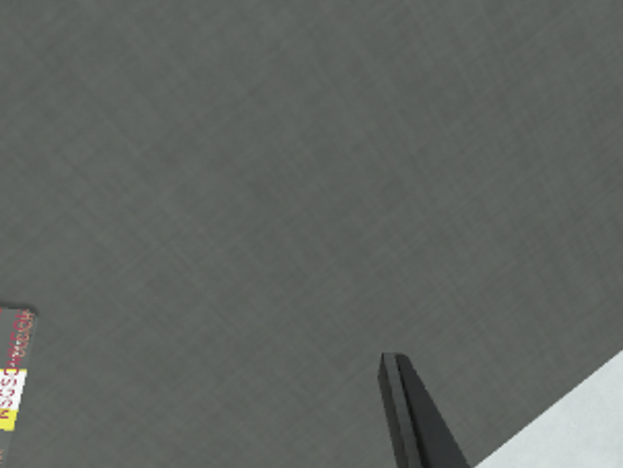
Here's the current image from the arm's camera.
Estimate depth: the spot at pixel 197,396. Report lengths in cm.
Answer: 20.2 cm, roughly.
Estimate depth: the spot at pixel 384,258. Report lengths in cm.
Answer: 20.7 cm, roughly.
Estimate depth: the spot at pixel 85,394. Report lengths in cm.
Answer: 18.7 cm, roughly.
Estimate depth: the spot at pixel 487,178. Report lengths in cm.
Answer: 20.8 cm, roughly.
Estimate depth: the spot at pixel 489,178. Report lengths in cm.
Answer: 20.8 cm, roughly.
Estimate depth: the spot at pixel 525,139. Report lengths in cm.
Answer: 20.7 cm, roughly.
